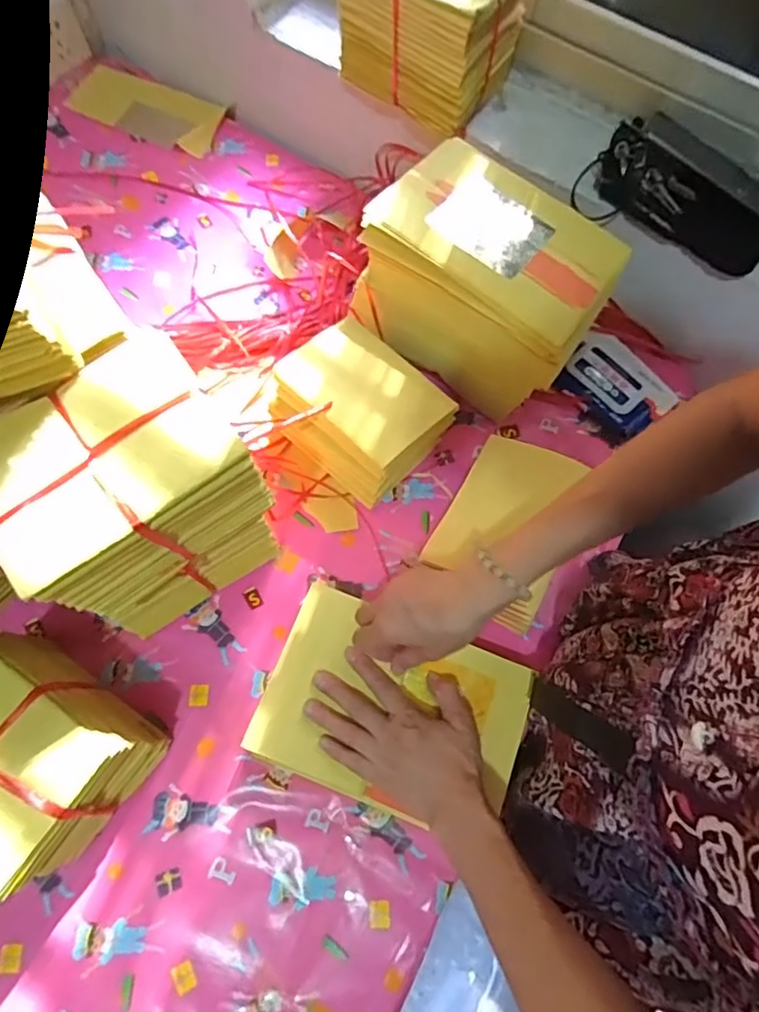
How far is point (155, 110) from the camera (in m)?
0.822
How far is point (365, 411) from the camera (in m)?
0.558
